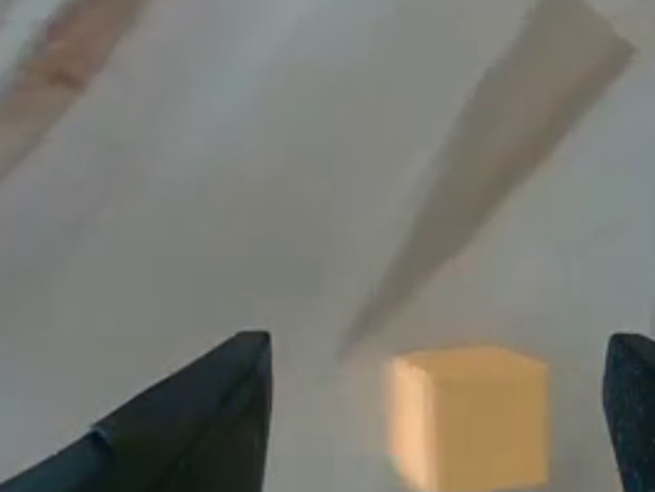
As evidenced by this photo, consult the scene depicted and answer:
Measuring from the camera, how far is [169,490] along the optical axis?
0.067 m

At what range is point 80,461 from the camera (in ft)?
0.232

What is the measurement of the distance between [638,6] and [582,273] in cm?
7.6

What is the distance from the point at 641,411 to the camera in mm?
93

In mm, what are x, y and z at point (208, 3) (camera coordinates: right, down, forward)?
(-28, -58, 195)

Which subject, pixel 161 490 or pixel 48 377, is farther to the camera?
pixel 48 377

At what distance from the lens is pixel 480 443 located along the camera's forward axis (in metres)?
0.183

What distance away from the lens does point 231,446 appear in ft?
0.279

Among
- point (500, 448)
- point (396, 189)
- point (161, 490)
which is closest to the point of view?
point (161, 490)

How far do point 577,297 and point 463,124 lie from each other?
58mm

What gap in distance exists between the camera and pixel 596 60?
0.216 meters

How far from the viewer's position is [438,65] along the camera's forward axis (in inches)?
8.15

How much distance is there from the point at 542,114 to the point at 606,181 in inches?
1.06

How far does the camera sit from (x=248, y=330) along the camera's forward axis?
0.660 ft

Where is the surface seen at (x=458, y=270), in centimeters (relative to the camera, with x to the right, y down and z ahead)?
(3.5, 0.6, 21.1)

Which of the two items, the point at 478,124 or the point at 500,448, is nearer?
the point at 500,448

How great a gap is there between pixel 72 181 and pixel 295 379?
7.2 cm
